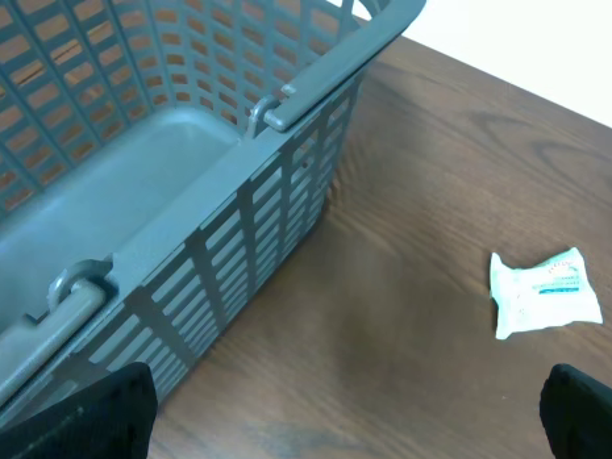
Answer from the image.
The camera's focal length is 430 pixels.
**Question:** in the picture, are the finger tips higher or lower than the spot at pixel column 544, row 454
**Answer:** Higher.

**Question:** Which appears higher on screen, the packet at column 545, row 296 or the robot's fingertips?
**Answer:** The packet at column 545, row 296.

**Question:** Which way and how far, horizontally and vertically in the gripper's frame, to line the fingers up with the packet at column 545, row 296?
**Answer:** Right: 20.2 cm, down: 17.1 cm.

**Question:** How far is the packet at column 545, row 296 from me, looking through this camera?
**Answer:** About 43.1 cm.

